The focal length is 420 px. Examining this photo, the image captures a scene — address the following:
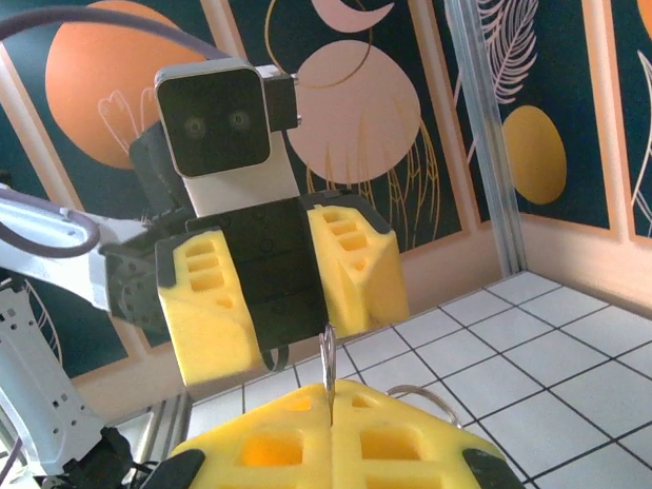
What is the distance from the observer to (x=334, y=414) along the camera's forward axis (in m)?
0.074

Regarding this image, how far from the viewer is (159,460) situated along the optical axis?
633mm

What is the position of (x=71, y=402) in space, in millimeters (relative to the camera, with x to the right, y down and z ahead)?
(-281, 174, 450)

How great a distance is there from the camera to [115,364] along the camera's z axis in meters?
0.770

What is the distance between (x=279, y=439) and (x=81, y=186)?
76.3cm

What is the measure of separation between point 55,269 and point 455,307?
66.7 centimetres

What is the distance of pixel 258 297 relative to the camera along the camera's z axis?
0.193 m

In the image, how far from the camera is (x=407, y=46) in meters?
0.767

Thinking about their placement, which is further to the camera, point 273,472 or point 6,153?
point 6,153

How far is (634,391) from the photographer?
0.479m

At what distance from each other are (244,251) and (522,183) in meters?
0.745

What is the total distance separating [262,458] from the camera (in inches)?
2.83

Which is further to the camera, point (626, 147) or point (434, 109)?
point (434, 109)

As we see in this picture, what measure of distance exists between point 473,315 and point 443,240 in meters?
0.178

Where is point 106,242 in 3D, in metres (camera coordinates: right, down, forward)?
(-0.163, -0.001, 0.306)

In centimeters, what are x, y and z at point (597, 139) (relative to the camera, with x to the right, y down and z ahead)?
(39.1, -15.1, 59.9)

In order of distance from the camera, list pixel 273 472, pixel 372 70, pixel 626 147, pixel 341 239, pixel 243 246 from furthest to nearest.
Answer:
1. pixel 372 70
2. pixel 626 147
3. pixel 243 246
4. pixel 341 239
5. pixel 273 472

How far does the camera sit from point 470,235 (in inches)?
34.16

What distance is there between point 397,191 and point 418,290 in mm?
212

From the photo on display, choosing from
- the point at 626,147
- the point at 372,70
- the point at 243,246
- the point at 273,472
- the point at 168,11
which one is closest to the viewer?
the point at 273,472

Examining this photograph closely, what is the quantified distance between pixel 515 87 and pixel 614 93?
0.647ft

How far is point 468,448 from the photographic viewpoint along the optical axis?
0.062m

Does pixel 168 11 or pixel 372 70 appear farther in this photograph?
pixel 372 70
